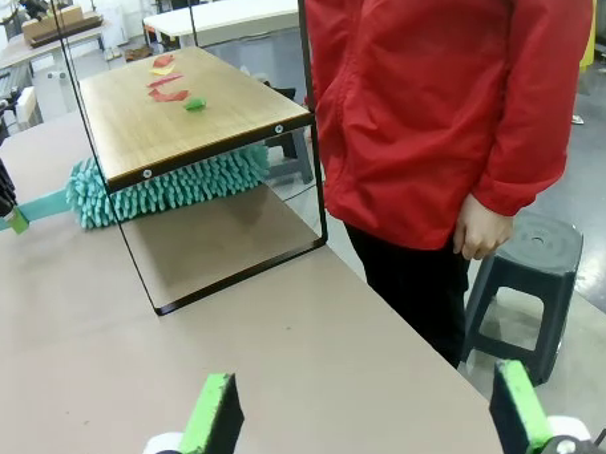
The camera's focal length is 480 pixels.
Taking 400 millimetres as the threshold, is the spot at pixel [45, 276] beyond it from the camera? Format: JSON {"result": true}
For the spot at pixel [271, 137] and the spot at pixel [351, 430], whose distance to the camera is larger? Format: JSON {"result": "spot at pixel [271, 137]"}
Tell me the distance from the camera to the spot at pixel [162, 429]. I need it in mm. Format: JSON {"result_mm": 370}
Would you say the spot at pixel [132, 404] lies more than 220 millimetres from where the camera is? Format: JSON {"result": true}
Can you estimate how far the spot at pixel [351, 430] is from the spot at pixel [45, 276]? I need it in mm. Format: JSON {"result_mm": 432}
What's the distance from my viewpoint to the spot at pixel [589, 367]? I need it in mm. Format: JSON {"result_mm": 1242}
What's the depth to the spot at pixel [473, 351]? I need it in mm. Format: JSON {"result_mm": 1380}
